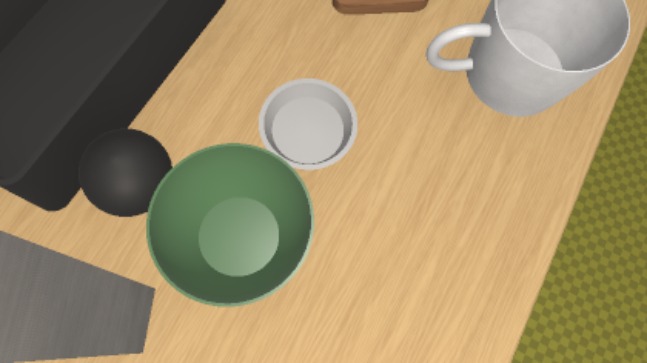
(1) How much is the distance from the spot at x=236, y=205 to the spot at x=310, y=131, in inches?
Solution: 3.5
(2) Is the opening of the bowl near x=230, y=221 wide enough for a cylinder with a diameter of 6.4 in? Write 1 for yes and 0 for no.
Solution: 0
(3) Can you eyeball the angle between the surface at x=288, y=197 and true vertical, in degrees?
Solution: 26
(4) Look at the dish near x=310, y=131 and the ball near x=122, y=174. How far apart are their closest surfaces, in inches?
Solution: 2.9
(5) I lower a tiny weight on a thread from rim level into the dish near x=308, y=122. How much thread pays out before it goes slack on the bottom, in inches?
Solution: 0.6
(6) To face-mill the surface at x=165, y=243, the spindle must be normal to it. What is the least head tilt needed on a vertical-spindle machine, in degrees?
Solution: 69
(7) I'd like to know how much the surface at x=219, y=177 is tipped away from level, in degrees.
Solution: 61
